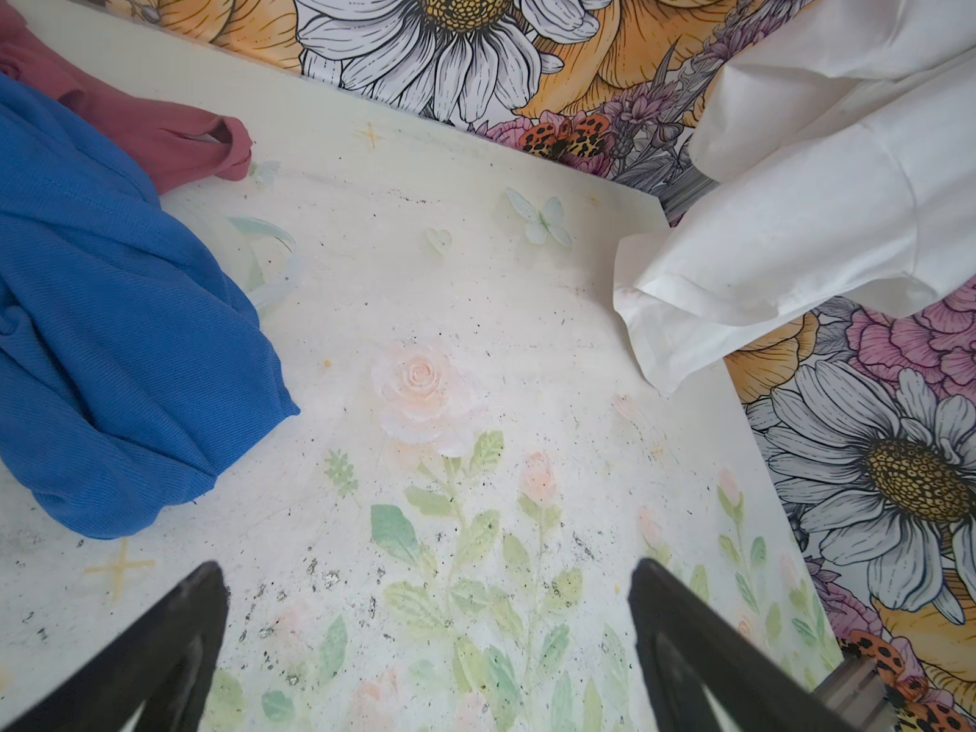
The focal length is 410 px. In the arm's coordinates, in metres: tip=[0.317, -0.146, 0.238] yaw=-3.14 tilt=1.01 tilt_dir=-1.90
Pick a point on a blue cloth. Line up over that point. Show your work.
Blue cloth: pixel (49, 316)
Where the gripper would land: (274, 580)
Gap right in the image ≈ -0.141 m
Gap up in the image ≈ 0.117 m
Image right, in the arm's axes = (cos(yaw), sin(yaw)) = (cos(-3.14), sin(-3.14)) = (-1.000, -0.002)
Image up, in the arm's axes = (-sin(yaw), cos(yaw)) = (0.002, -1.000)
Move = gap right × image right + gap up × image up = -0.141 × (-1.000, -0.002) + 0.117 × (0.002, -1.000) = (0.141, -0.117) m
Goal = tip + move = (0.317, -0.146) + (0.141, -0.117) = (0.458, -0.263) m
Length of the move = √(0.141² + (-0.117)²) = 0.183 m
Already lined up (within 0.02 m)? 0.183 ≥ 0.02, so no
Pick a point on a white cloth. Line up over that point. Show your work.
White cloth: pixel (810, 222)
Where the gripper would land: (274, 580)
Gap right in the image ≈ 0.368 m
Gap up in the image ≈ 0.254 m
Image right, in the arm's axes = (cos(yaw), sin(yaw)) = (cos(-3.14), sin(-3.14)) = (-1.000, -0.002)
Image up, in the arm's axes = (-sin(yaw), cos(yaw)) = (0.002, -1.000)
Move = gap right × image right + gap up × image up = 0.368 × (-1.000, -0.002) + 0.254 × (0.002, -1.000) = (-0.367, -0.255) m
Goal = tip + move = (0.317, -0.146) + (-0.367, -0.255) = (-0.050, -0.401) m
Length of the move = √((-0.367)² + (-0.255)²) = 0.447 m
Already lined up (within 0.02 m)? 0.447 ≥ 0.02, so no
